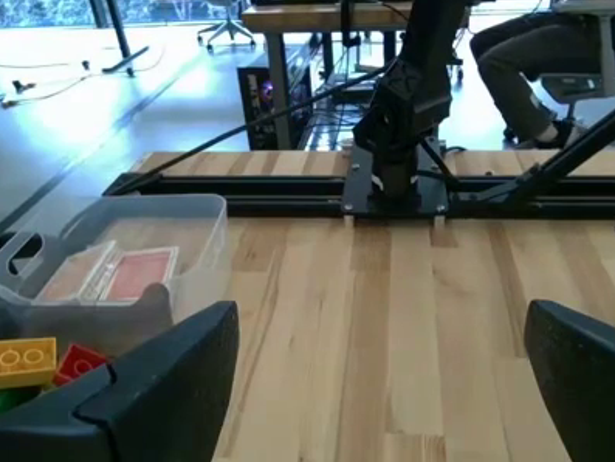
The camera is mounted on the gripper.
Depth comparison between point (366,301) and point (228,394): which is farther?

point (366,301)

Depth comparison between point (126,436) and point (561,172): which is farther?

point (561,172)

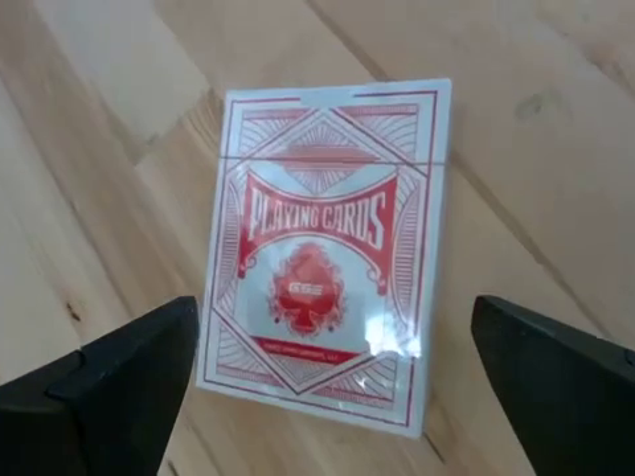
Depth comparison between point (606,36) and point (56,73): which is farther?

point (56,73)

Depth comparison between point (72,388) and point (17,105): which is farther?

point (17,105)

